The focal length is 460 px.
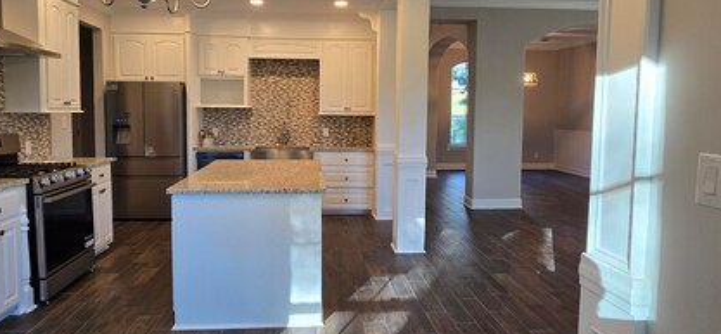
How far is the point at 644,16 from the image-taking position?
1.19 m

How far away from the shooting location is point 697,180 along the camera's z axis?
3.69 feet

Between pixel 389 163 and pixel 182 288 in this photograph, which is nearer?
pixel 182 288

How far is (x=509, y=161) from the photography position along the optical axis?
6466mm

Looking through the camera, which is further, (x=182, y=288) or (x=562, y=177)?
(x=562, y=177)

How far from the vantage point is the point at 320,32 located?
5.93 meters

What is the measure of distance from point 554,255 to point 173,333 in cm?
344

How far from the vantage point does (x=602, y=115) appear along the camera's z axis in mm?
1369

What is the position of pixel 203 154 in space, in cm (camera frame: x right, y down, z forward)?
(-201, -16, 574)

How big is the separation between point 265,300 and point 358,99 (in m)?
3.66

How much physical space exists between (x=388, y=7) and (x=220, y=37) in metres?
2.21

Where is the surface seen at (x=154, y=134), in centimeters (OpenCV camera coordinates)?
(-246, -40, 534)

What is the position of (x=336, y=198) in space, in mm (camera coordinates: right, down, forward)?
(-331, 395, 6000)

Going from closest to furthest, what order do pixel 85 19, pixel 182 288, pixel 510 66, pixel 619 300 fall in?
pixel 619 300 → pixel 182 288 → pixel 85 19 → pixel 510 66

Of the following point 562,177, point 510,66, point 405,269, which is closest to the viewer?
point 405,269

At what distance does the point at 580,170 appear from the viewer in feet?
32.8

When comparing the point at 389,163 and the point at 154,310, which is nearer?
the point at 154,310

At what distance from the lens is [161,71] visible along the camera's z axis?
18.4ft

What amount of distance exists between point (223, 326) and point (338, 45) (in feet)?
13.3

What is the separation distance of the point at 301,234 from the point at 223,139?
12.3 ft

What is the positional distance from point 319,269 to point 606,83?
207cm

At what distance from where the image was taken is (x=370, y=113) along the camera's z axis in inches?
241

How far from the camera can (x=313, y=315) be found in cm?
297
